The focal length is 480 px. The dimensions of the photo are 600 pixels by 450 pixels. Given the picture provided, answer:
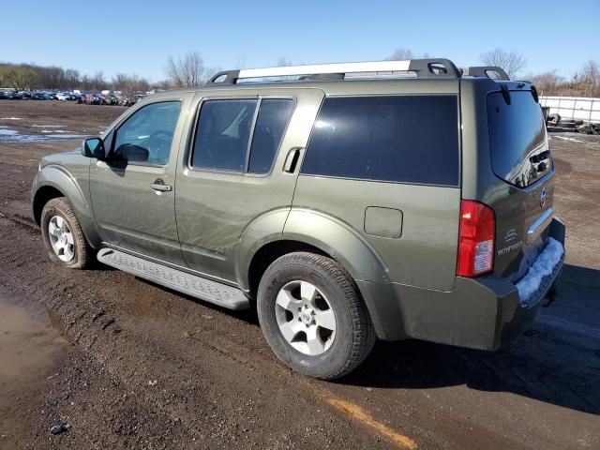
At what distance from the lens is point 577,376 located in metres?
3.33

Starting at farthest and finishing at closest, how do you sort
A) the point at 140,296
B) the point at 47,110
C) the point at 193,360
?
1. the point at 47,110
2. the point at 140,296
3. the point at 193,360

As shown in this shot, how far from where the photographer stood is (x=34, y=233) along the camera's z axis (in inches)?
249

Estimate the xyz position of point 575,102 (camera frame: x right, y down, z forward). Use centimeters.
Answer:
(2008, -893, 3534)

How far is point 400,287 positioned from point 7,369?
2670 millimetres

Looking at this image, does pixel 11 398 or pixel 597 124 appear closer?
pixel 11 398

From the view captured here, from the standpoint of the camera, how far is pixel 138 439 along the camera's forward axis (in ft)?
8.57

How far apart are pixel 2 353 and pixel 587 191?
11.2 metres

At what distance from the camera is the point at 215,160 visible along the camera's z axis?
3.72 meters

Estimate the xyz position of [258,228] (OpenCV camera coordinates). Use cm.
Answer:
(-29, 2, 333)

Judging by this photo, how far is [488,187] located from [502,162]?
0.82 feet

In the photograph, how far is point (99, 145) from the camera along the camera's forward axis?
446 cm

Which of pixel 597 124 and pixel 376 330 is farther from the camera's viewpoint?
pixel 597 124

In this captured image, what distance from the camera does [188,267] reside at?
13.2ft

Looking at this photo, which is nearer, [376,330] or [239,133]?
[376,330]

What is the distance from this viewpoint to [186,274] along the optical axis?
4.06 meters

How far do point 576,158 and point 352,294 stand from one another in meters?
17.7

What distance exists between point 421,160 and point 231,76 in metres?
1.98

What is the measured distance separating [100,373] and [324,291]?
1.59 m

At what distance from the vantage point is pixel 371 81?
3023mm

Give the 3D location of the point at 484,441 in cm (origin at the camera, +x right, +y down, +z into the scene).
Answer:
(102, 120, 269)

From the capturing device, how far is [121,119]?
443 cm

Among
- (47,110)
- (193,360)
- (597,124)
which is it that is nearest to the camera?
(193,360)
